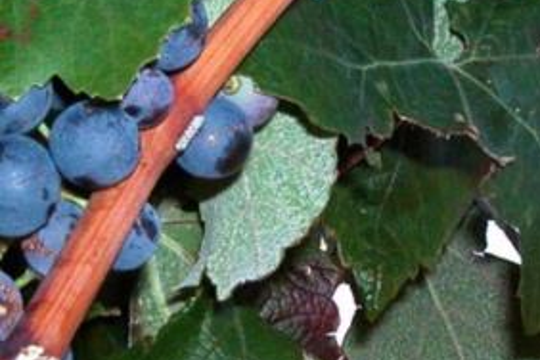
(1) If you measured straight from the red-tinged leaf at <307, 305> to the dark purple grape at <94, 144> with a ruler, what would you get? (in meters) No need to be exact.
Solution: 0.11 meters
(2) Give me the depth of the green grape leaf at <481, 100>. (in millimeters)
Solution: 393 millimeters
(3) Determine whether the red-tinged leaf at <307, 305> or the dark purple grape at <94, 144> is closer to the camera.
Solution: The dark purple grape
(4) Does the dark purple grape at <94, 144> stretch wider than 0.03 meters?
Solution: No
